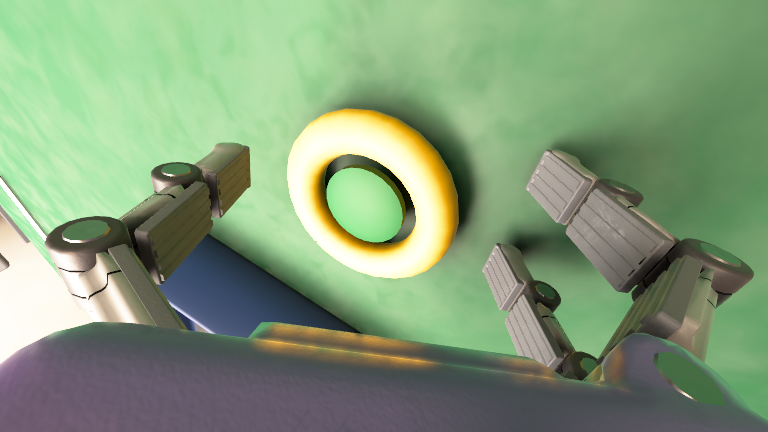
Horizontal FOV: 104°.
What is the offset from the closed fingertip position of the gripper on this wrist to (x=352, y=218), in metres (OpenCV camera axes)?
(-0.021, 0.013, 0.040)

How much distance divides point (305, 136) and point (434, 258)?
0.327 feet

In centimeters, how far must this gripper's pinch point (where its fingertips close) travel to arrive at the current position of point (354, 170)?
3.2

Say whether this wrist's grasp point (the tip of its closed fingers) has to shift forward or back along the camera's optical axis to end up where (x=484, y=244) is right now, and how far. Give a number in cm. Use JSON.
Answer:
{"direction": "forward", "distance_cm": 3.3}

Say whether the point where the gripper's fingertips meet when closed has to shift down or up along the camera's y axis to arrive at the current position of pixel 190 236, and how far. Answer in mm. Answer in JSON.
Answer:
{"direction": "down", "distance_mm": 18}

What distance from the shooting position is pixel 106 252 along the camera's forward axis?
7.3 cm

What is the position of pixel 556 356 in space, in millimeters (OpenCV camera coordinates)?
(62, 51, 108)

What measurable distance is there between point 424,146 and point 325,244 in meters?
0.10

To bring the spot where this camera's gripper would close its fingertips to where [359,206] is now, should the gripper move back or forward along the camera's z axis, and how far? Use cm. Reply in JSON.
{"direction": "forward", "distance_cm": 3.2}

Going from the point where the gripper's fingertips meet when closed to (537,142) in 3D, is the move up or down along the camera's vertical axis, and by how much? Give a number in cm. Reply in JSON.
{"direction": "up", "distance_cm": 2.2}

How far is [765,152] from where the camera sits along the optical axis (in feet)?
0.35

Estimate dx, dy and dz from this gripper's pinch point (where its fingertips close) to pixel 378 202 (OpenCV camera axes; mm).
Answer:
(-4, 4, 24)

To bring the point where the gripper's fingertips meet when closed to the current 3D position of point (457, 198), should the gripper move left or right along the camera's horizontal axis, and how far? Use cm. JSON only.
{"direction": "right", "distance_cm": 3.7}

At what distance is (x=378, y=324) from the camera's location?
0.27 metres

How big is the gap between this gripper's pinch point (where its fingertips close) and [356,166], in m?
0.03

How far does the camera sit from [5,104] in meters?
0.37

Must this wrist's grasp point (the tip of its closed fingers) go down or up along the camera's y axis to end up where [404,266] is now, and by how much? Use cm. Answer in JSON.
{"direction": "down", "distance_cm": 4.3}

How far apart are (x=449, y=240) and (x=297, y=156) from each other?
9.9 centimetres

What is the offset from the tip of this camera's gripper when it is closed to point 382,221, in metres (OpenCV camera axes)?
(-0.002, 0.015, 0.030)

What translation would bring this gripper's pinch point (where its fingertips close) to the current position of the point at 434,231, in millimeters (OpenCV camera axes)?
(26, 20, 13)
